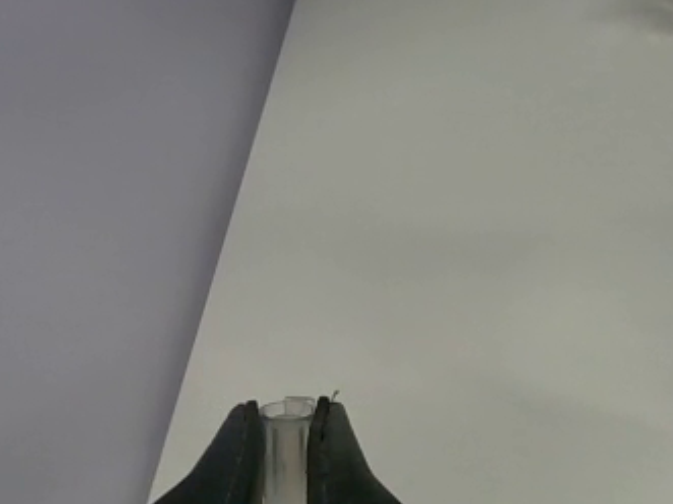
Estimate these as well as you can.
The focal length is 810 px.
sensor-to-point (511, 68) distance (inches):
17.8
point (393, 470) distance from point (399, 368) (inches):
2.2
measured depth of point (100, 51) (inches):
26.8
point (588, 283) distance to camera (inches):
14.0
viewer distance to point (102, 287) (inches):
26.9
depth of point (285, 234) (inches):
24.1
3D distance between point (588, 283) and point (100, 51) (inches):
19.0
